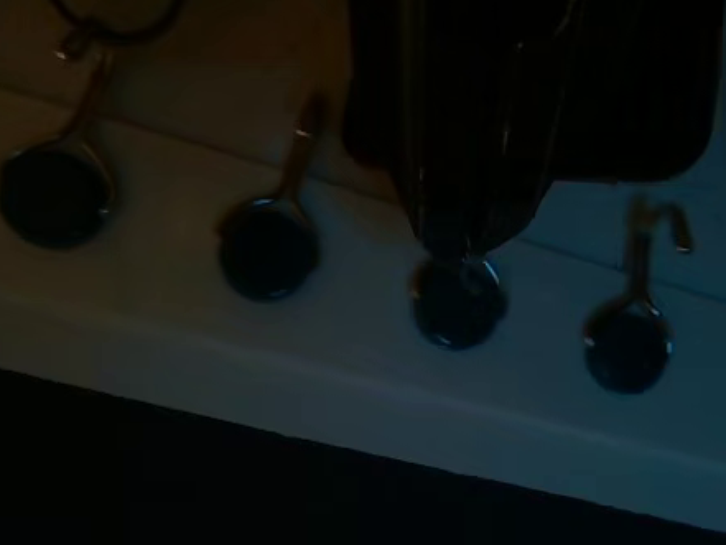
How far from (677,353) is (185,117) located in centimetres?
11.7

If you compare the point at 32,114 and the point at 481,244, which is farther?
the point at 32,114

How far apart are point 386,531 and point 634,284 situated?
0.252 ft

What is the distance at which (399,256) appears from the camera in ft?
0.451

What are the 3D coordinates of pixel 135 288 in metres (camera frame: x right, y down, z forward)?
(-0.044, 0.003, 0.131)

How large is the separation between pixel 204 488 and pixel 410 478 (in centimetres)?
4.2

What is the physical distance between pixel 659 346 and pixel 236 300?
91mm

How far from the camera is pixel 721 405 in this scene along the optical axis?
142 mm

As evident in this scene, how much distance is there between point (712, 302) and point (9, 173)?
14.9 centimetres

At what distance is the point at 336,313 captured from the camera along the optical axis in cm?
13.5

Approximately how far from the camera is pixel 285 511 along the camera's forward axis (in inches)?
5.25

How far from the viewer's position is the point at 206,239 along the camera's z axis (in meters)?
0.133

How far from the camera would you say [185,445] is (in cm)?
13.2

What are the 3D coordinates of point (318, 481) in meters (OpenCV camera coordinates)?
(-0.009, 0.044, 0.134)

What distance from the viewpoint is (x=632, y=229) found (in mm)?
145

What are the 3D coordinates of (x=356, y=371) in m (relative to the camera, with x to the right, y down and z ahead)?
(-0.001, 0.020, 0.134)

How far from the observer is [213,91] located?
0.137m

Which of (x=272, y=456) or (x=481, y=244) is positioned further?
(x=272, y=456)

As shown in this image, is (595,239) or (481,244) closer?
(481,244)

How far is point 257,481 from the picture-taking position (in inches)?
5.24

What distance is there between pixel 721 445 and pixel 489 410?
5.6 cm
